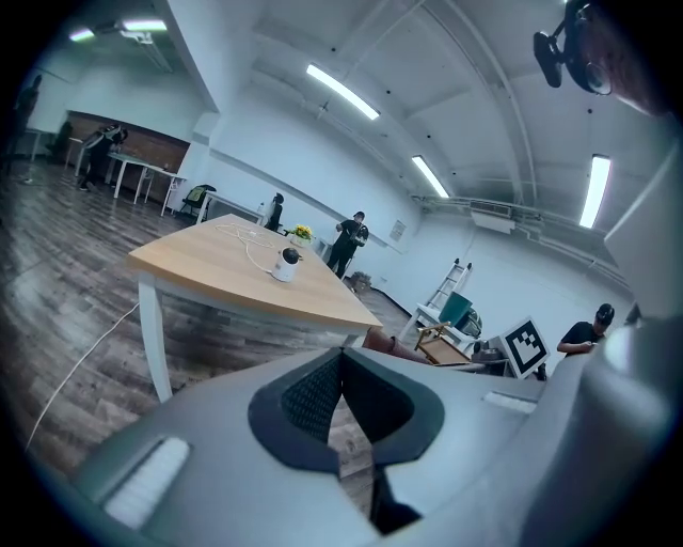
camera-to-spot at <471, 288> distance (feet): 9.7
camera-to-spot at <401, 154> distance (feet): 9.9
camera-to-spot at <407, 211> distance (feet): 14.4
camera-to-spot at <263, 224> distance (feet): 10.0
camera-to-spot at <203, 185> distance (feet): 7.7
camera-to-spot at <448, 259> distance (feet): 11.9
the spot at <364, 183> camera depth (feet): 11.8
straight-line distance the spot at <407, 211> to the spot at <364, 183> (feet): 5.3
